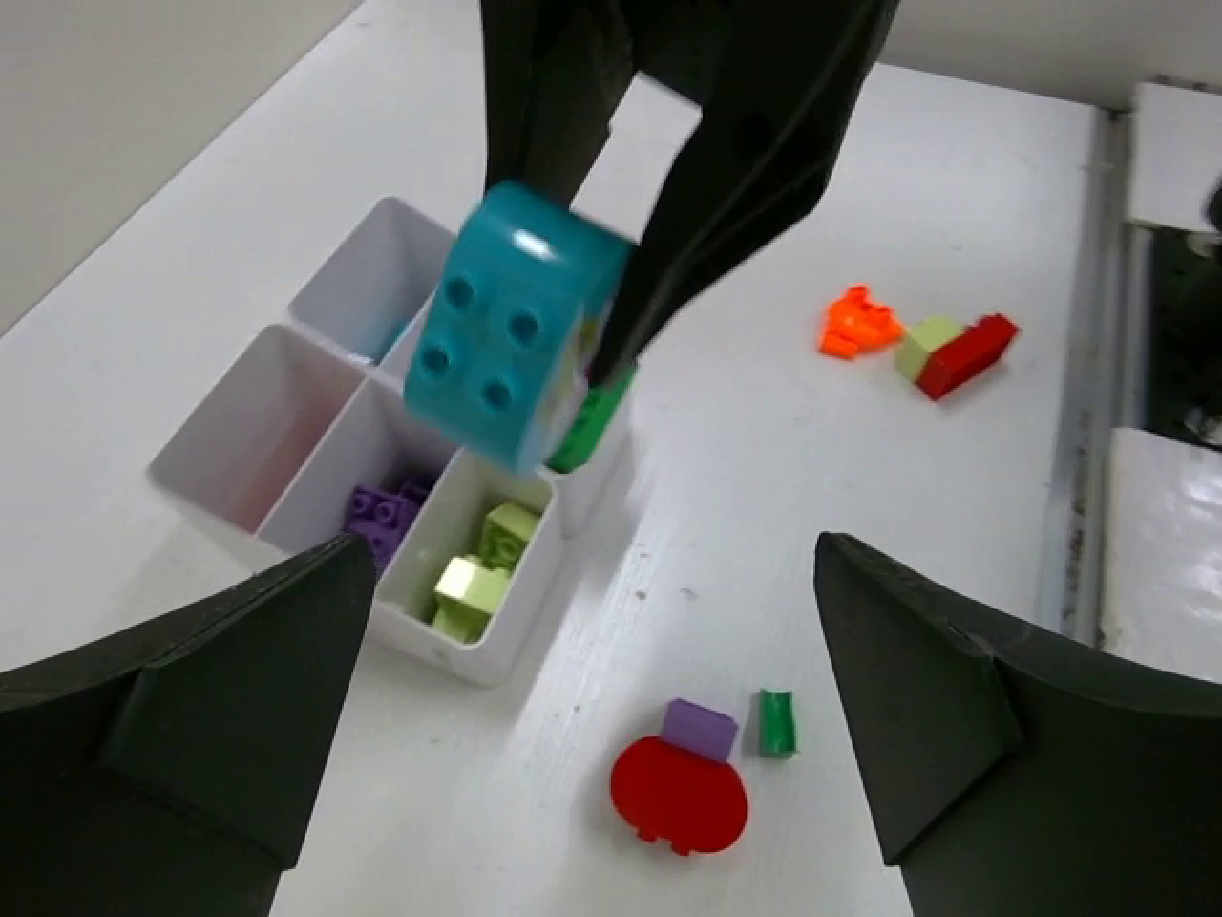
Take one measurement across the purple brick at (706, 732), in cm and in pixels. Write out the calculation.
Physical span ~ 3.1 cm
Edges: (665, 717), (731, 742)
Span in pixels = sqrt((731 - 665)**2 + (742 - 717)**2) = 71 px
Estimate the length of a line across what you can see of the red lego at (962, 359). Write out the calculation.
Physical span ~ 7.0 cm
Edges: (920, 389), (1012, 324)
Span in pixels = sqrt((1012 - 920)**2 + (389 - 324)**2) = 113 px
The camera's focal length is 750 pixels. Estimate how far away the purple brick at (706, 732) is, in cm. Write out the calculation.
Depth = focal length * physical span / span in pixels = 750 * 3.1 / 71 = 32.7 cm
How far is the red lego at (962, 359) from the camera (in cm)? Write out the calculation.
Depth = focal length * physical span / span in pixels = 750 * 7.0 / 113 = 46.5 cm
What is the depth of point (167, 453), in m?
0.312
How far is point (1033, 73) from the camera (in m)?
0.683
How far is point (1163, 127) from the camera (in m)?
0.620
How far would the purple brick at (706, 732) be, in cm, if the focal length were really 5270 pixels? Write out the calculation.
Depth = focal length * physical span / span in pixels = 5270 * 3.1 / 71 = 230.1 cm
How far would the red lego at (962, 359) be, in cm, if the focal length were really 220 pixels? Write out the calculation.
Depth = focal length * physical span / span in pixels = 220 * 7.0 / 113 = 13.6 cm
